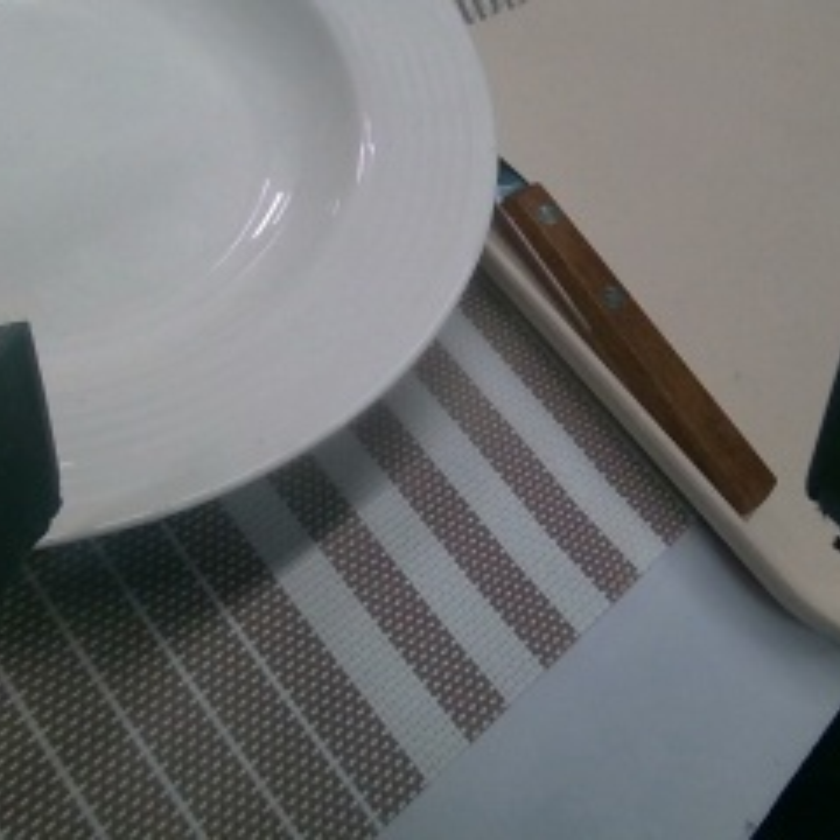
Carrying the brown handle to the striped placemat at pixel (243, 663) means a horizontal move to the left in the frame.
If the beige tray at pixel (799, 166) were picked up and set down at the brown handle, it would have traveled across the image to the left.
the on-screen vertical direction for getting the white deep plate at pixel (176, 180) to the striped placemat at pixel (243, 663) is down
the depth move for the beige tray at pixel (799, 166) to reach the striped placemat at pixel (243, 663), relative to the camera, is closer
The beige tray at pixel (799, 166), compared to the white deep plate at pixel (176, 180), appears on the right side in the image.
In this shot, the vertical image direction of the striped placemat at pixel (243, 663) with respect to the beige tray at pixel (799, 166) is down.
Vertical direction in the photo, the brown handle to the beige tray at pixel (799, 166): up.
